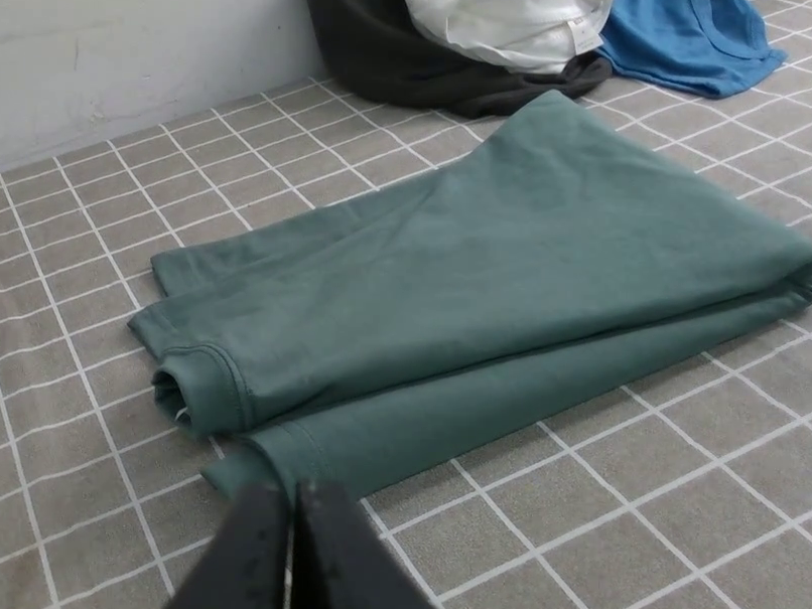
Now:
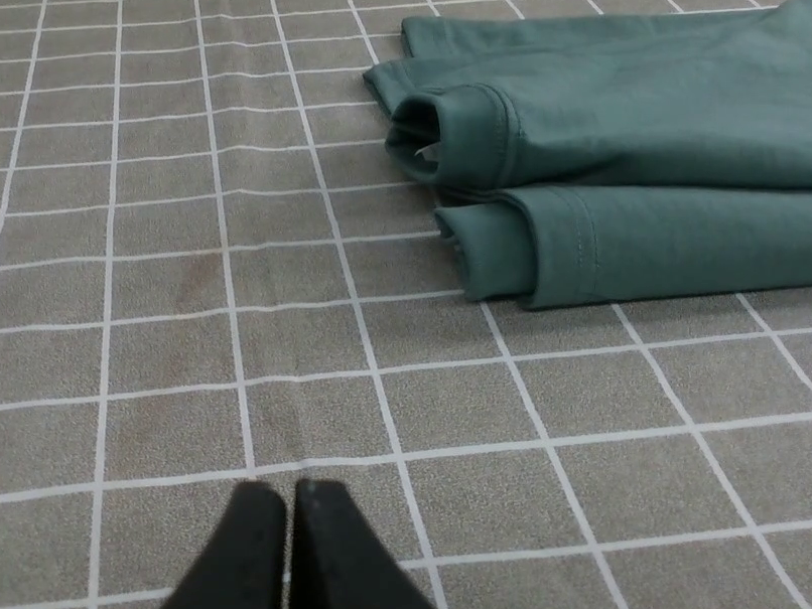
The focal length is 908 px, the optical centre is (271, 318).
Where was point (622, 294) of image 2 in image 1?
[364, 491]
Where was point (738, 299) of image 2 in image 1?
[453, 464]
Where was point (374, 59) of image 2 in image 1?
[134, 303]
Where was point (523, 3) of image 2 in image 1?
[248, 211]
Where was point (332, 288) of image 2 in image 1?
[138, 553]
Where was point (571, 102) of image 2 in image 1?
[285, 340]
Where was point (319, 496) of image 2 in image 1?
on the gripper
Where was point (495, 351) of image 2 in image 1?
hidden
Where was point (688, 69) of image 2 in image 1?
[373, 273]
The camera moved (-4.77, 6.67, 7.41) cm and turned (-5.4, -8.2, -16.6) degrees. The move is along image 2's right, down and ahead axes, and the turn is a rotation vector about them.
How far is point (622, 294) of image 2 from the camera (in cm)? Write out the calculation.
Match in image 1: (364, 491)
Lens distortion: small
With the camera's turn undone = (364, 491) rotated by (5.4, 8.2, 16.6) degrees = (452, 446)
Parallax in x = 452 - 622 = -170 px
Pixels from centre = 452 - 271 = 181 px
Depth = (focal length × move right - pixels from centre × move ahead) / parallax = (908 × (-4.77) - 181 × 7.41) / (-170) = (-4331.16 - 1341.21) / (-170) = -5672.37 / (-170) = 33.4 cm
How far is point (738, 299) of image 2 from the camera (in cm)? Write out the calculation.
Match in image 1: (453, 464)
Lens distortion: small
With the camera's turn undone = (453, 464) rotated by (5.4, 8.2, 16.6) degrees = (549, 448)
Parallax in x = 549 - 738 = -189 px
Pixels from centre = 549 - 271 = 278 px
Depth = (focal length × move right - pixels from centre × move ahead) / parallax = (908 × (-4.77) - 278 × 7.41) / (-189) = (-4331.16 - 2059.98) / (-189) = -6391.14 / (-189) = 33.8 cm
